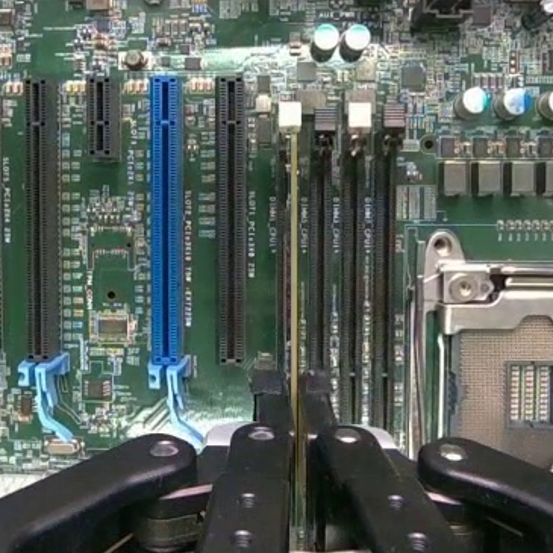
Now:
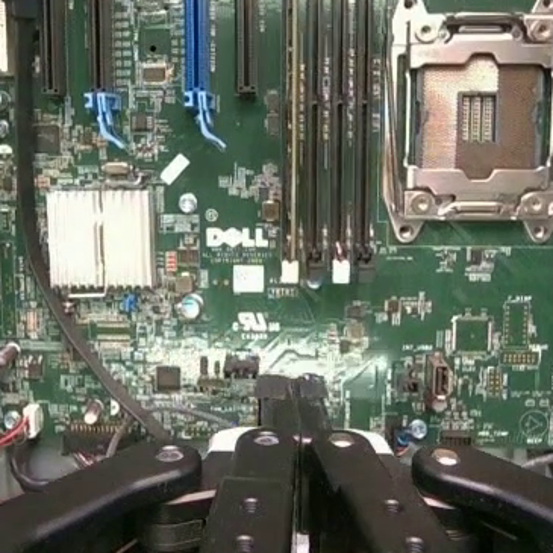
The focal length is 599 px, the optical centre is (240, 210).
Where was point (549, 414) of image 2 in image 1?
out of view
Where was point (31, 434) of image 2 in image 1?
out of view
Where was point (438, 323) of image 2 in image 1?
out of view
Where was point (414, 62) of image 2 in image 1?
[449, 327]
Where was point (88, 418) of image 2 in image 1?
out of view
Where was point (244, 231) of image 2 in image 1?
hidden
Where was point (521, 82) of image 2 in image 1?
out of view
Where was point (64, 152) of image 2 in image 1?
out of view
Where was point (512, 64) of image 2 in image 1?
out of view
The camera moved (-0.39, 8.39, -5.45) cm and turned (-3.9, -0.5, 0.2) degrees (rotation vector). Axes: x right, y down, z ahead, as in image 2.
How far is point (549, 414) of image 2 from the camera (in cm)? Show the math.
Match in image 1: out of view, so can't triangulate
Estimated depth: about 26.0 cm
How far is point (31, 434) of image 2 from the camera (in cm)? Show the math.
Match in image 1: out of view, so can't triangulate
Estimated depth: about 26.9 cm
